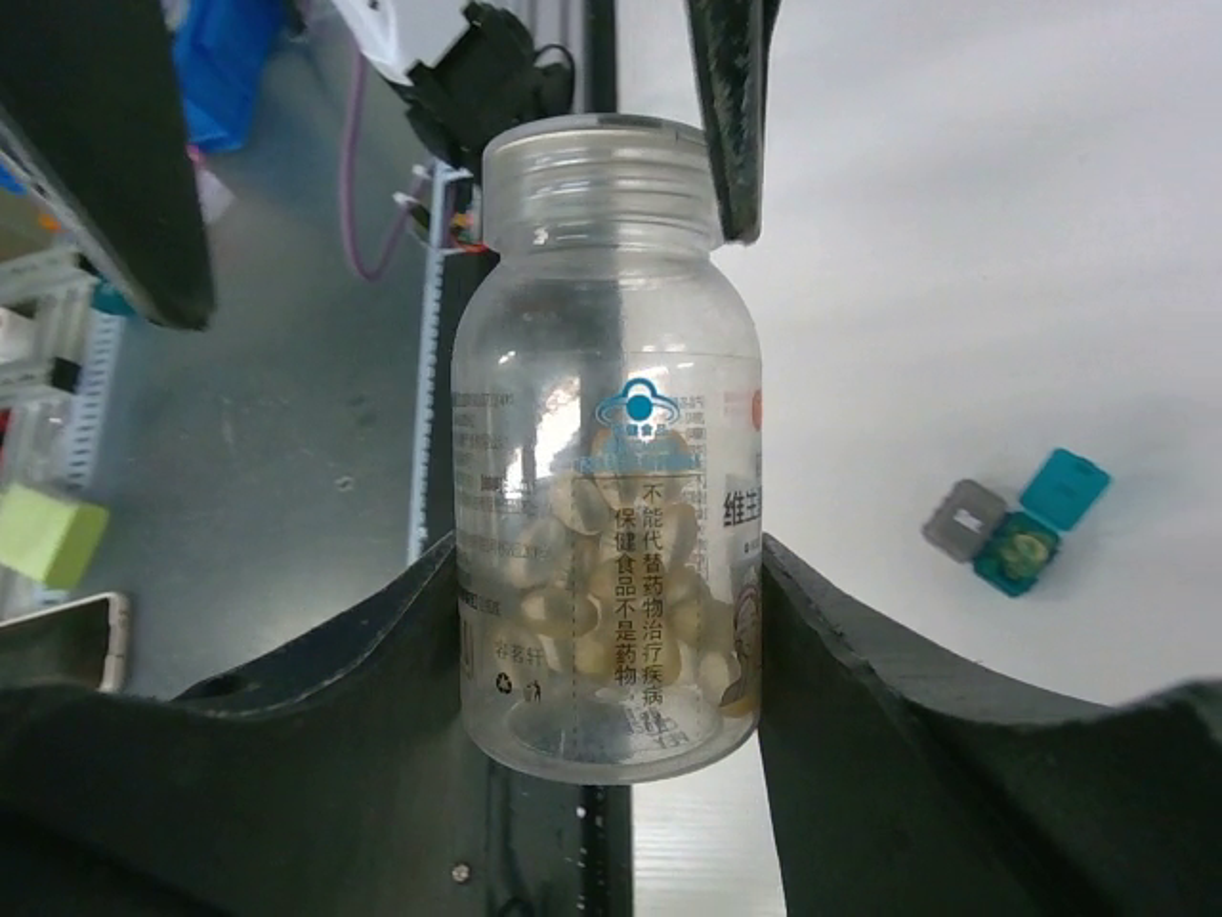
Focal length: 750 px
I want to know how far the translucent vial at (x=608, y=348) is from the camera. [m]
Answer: 0.103 metres
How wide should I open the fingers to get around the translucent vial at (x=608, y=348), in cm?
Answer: 4.6 centimetres
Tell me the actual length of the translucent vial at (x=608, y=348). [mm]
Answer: 94 millimetres
